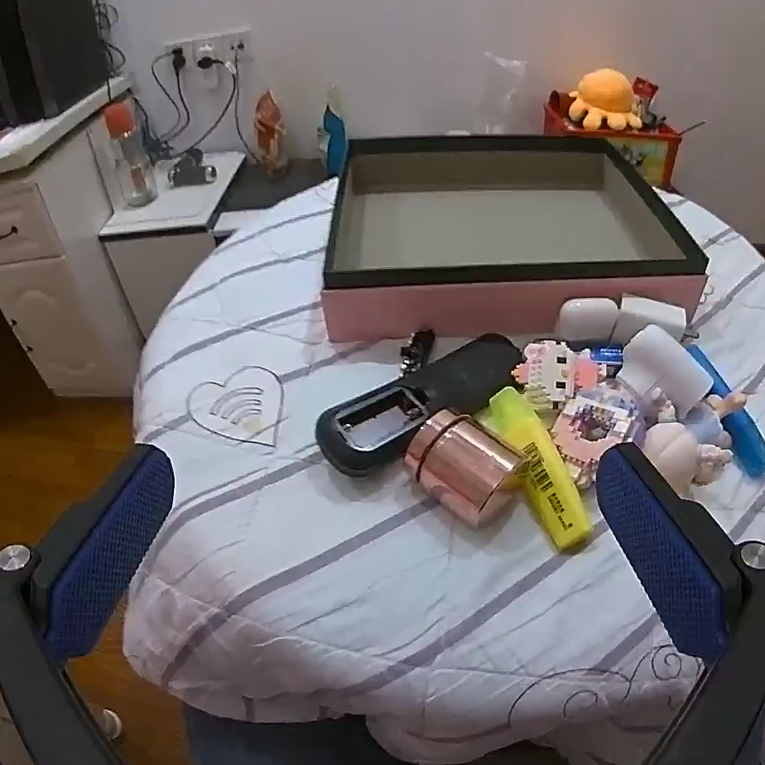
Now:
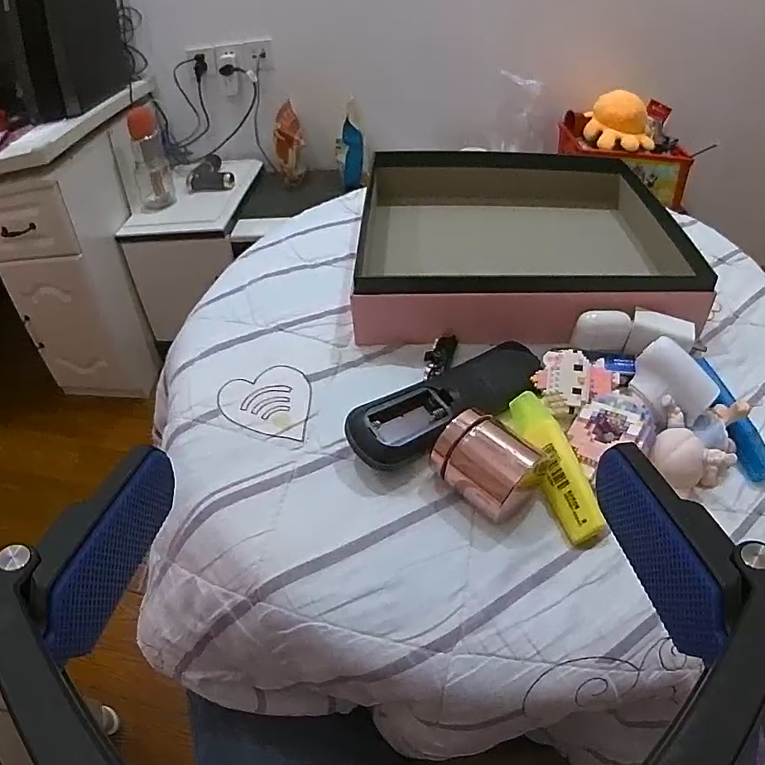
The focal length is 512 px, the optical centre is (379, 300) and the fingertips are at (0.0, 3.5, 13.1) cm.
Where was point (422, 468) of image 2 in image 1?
[397, 472]
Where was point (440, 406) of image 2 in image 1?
[414, 405]
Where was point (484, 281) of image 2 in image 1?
[463, 272]
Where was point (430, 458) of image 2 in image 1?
[405, 462]
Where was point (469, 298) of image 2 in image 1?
[447, 290]
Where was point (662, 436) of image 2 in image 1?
[653, 432]
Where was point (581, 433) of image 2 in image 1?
[566, 430]
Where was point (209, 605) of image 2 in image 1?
[185, 617]
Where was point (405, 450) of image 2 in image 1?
[377, 455]
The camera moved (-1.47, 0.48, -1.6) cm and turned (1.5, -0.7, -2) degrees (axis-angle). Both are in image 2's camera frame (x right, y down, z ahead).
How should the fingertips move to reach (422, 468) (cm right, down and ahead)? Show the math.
Match in image 1: (397, 472)
Lens distortion: small
With the camera's turn undone = (397, 472) rotated by (-1.5, 0.7, 2) degrees = (397, 488)
Disparity in x = 397 - 422 = -25 px
Pixels from centre = 397 - 379 = 18 px
Depth = (focal length * move right - pixels from centre * move ahead) / disparity = (512 * (-1.47) - 18 * (-1.6)) / (-25) = (-752.64 - (-28.8)) / (-25) = -723.84 / (-25) = 29.0 cm
Right of the camera ~ 2.6 cm
Down from the camera ~ 9.9 cm
From the fingertips = (right, down, depth) - fingertips = (2.6, 9.9, 29.0) - (0.0, 3.5, 13.1) = (2.6, 6.4, 15.9) cm
Between the fingers? no
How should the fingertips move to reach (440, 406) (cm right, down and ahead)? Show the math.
Match in image 1: (414, 405)
Lens distortion: small
With the camera's turn undone = (414, 405) rotated by (-1.5, 0.7, 2) degrees = (417, 420)
Disparity in x = 417 - 440 = -23 px
Pixels from centre = 417 - 379 = 38 px
Depth = (focal length * move right - pixels from centre * move ahead) / disparity = (512 * (-1.47) - 38 * (-1.6)) / (-23) = (-752.64 - (-60.8)) / (-23) = -691.84 / (-23) = 30.1 cm
Right of the camera = (x - centre x) * depth / focal length = (440 - 379) * 30.1 / 512 = 3.6 cm
Down from the camera = (y - centre y) * depth / focal length = (406 - 300) * 30.1 / 512 = 6.2 cm
From the fingertips = (right, down, depth) - fingertips = (3.6, 6.2, 30.1) - (0.0, 3.5, 13.1) = (3.6, 2.7, 17.0) cm
Between the fingers? no
